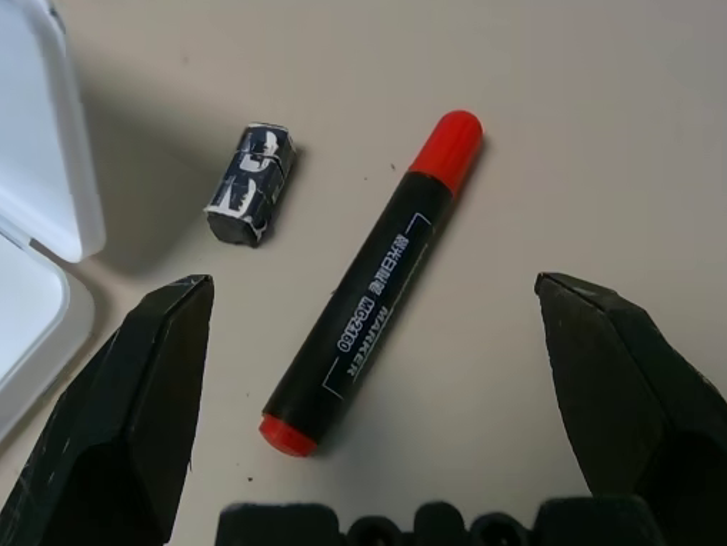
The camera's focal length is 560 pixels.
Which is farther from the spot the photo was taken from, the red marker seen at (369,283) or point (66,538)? red marker seen at (369,283)
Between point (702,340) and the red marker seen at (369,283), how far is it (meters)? 0.097
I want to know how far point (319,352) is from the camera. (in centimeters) 15.9
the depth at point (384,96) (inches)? 8.6
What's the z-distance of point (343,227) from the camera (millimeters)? 194
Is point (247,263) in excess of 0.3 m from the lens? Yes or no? No
